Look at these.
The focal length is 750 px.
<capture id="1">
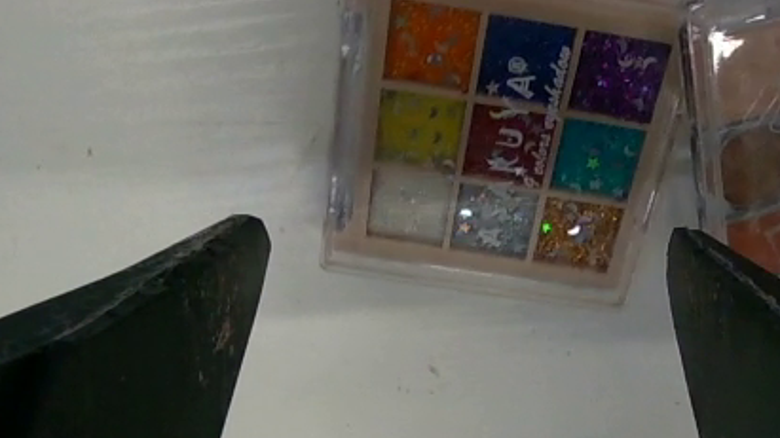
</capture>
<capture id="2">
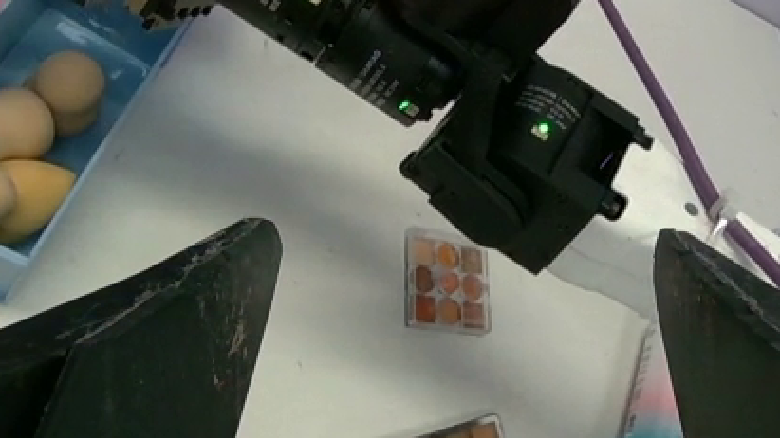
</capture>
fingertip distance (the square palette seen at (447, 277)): 40 cm.
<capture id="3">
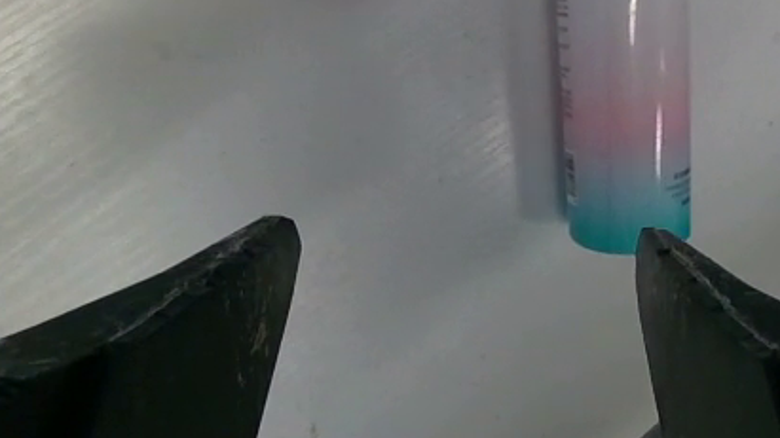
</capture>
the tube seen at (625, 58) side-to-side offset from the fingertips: 5 cm right.
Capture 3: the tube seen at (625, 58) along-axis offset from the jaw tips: 10 cm.
